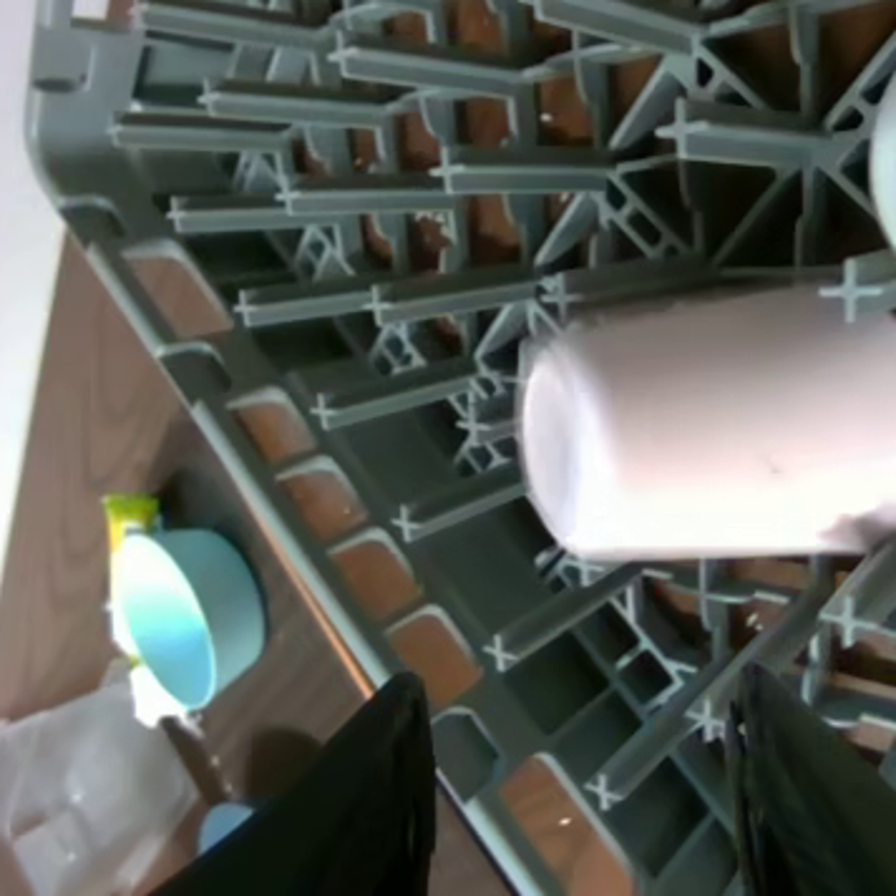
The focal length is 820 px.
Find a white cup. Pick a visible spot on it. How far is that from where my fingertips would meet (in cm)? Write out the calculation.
Where the fingertips would meet: at (564, 739), depth ≈ 9.5 cm
White cup: at (721, 416), depth ≈ 18.8 cm
Forward = object depth - fingertip depth = 18.8 - 9.5 = 9.3 cm
Right of the fingertips ≈ 3.6 cm
Down from the fingertips ≈ -4.0 cm
Distance = √(forward² + right² + down²) = √(9.3² + 3.6² + (-4.0)²) = 10.7 cm
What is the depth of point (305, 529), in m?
0.315
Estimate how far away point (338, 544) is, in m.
0.317
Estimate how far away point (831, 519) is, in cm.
20.5
